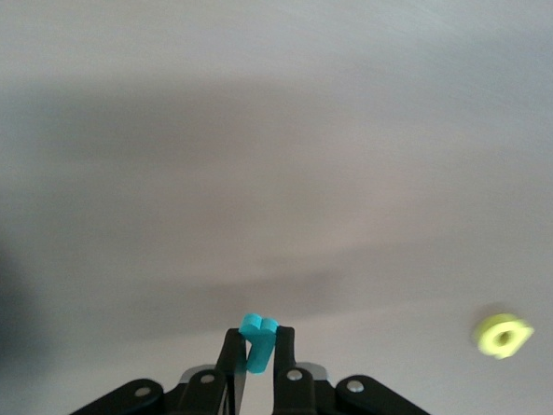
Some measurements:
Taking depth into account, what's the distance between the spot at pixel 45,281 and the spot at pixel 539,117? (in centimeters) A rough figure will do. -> About 25 cm apart.
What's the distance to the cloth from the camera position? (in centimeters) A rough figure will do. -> No cloth in view, so I can't say.
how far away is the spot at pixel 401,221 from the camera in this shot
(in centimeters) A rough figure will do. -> 18 cm, roughly.
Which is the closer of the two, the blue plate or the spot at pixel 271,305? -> This image doesn't seem to have a blue plate in it.
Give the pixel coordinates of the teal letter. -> 257,340
